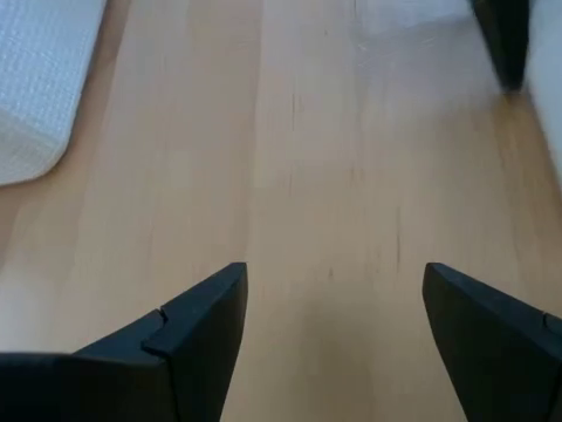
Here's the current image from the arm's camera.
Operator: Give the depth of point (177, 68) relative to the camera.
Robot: Roughly 20.4 centimeters.
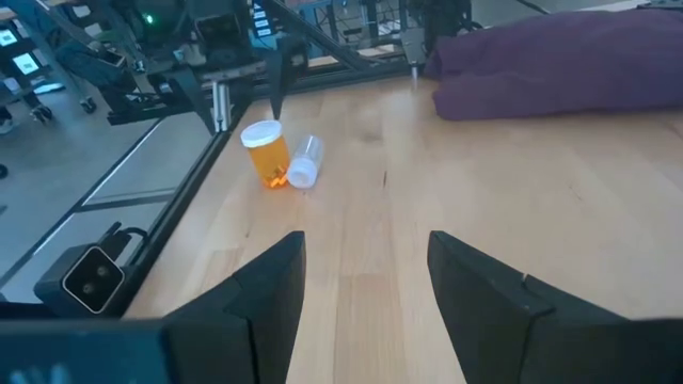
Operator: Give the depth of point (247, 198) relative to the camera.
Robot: Roughly 38.6 centimeters.
